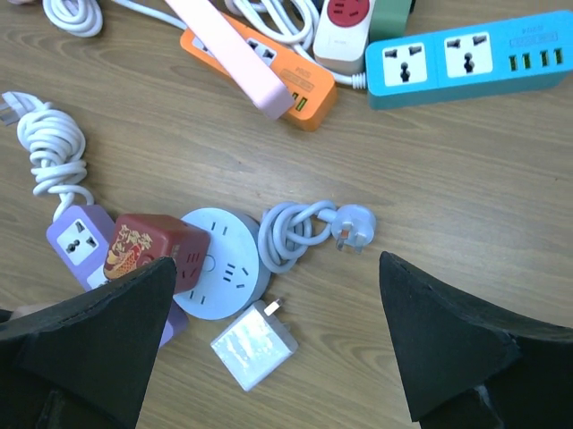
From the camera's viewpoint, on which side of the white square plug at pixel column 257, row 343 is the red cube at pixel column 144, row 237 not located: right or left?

Right.

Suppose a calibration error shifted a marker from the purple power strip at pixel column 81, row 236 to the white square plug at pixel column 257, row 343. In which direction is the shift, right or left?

Right.

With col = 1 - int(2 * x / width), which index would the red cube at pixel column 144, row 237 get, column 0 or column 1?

Column 1.

